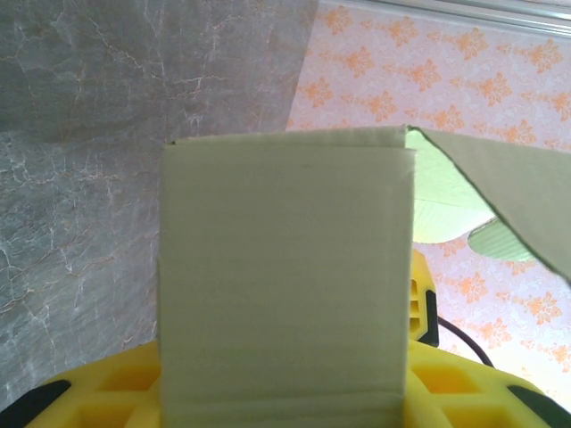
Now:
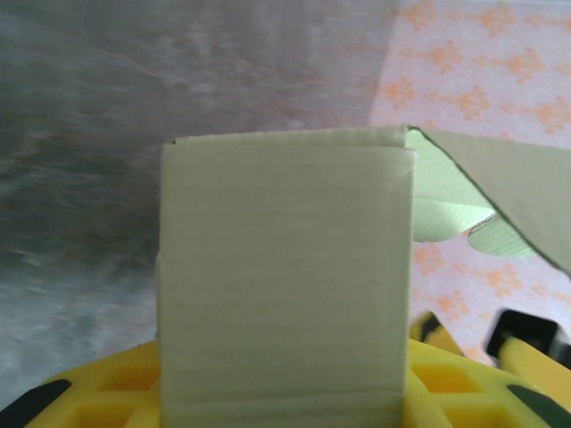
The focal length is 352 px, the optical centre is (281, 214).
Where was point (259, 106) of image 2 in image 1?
[150, 99]
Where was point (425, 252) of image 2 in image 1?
hidden
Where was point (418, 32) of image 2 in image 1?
[336, 36]
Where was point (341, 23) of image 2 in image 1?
[247, 22]
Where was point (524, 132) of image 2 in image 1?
hidden
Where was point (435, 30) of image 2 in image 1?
[351, 36]
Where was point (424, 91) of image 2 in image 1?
[340, 92]
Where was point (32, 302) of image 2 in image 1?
out of view
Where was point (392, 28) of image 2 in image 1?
[310, 30]
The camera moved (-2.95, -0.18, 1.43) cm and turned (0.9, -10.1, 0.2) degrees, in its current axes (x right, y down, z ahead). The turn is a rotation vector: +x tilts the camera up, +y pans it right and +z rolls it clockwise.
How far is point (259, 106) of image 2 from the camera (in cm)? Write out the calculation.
Match in image 1: (150, 99)
Lens distortion: small
Without the rotation = (150, 99) rotated by (-0.9, 10.1, -0.2) degrees = (217, 111)
Shift in x = 217 - 259 = -42 px
Pixels from centre = 217 - 281 = -64 px
Depth = (focal length · move right - pixels from centre · move ahead) / shift = (352 · (-2.95) - (-64) · 1.43) / (-42) = (-1038.4 - (-91.52)) / (-42) = -946.88 / (-42) = 22.5 cm
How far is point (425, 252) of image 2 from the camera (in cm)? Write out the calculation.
Match in image 1: hidden, so can't triangulate
Estimated depth ≈ 61.3 cm
